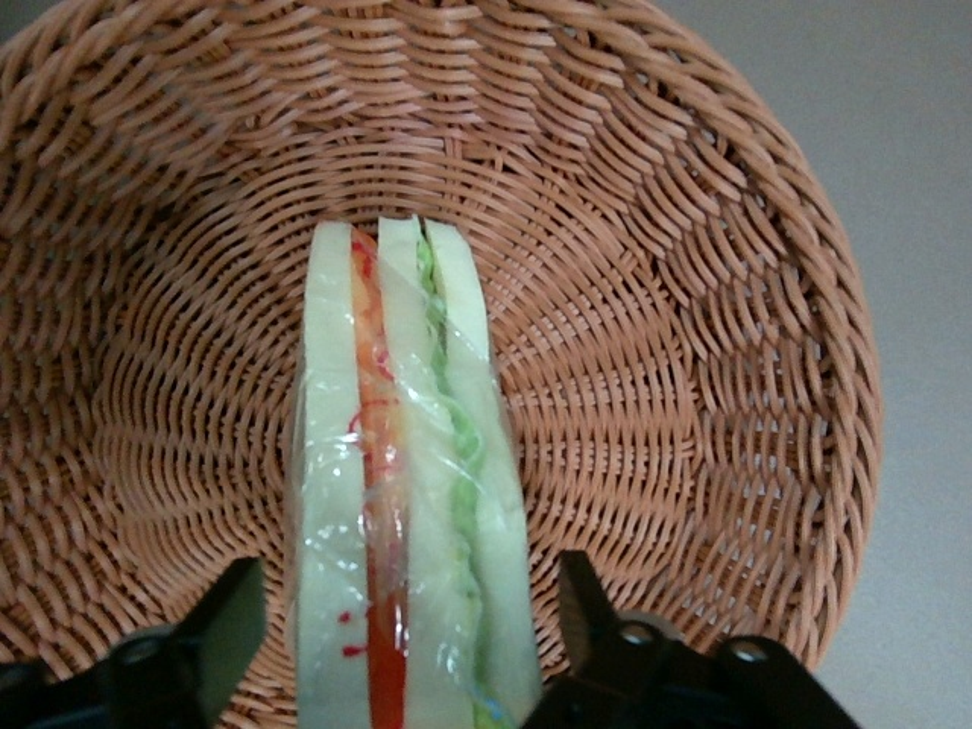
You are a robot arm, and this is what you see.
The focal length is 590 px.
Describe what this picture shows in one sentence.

A sandwich in clear plastic wrap lies in a woven wicker basket on a grey surface, with two black gripper fingers at the bottom edge of the view.

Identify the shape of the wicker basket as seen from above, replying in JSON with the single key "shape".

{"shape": "round"}

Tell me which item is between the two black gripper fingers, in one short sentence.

A sandwich in clear wrapping is between the two black gripper fingers.

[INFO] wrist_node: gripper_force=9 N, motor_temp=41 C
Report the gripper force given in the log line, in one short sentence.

The gripper force is 9 N.

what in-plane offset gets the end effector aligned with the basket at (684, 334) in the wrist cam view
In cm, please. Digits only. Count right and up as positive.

7.9, 5.8

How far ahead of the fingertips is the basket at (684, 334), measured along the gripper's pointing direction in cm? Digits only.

4.9

